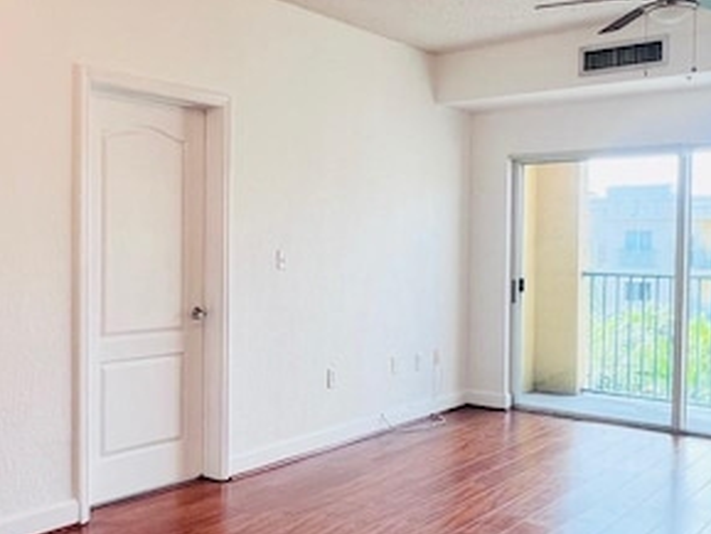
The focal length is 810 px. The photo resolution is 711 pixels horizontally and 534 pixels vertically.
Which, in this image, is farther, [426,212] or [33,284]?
[426,212]

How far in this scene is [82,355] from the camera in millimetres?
3556

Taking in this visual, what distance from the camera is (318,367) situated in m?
5.08

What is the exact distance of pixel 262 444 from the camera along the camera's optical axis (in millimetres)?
4642

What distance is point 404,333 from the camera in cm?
591

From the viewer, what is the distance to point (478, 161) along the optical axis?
6579 millimetres

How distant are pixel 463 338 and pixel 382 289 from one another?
4.10 feet

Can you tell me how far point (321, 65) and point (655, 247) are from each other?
2846mm

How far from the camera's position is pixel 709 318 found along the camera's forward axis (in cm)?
602

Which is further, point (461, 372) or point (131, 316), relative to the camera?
point (461, 372)

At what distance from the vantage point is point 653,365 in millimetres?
6374

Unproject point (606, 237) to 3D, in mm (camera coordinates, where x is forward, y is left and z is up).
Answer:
(6419, -1882, 221)

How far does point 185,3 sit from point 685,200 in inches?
146

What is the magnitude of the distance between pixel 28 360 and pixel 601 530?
268cm

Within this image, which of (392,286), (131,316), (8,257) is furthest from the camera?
(392,286)

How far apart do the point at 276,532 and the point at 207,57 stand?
7.91 feet

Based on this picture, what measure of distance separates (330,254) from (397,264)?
790 millimetres

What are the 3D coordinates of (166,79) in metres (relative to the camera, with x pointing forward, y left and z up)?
(3.95, 0.95, 0.93)

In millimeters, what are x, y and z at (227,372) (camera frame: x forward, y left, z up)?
(4357, 712, -581)

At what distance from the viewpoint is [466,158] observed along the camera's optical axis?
6.56m

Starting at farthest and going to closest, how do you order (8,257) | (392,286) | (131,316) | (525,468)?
(392,286) > (525,468) > (131,316) > (8,257)

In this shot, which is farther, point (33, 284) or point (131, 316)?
point (131, 316)

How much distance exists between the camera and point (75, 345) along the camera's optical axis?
11.6ft
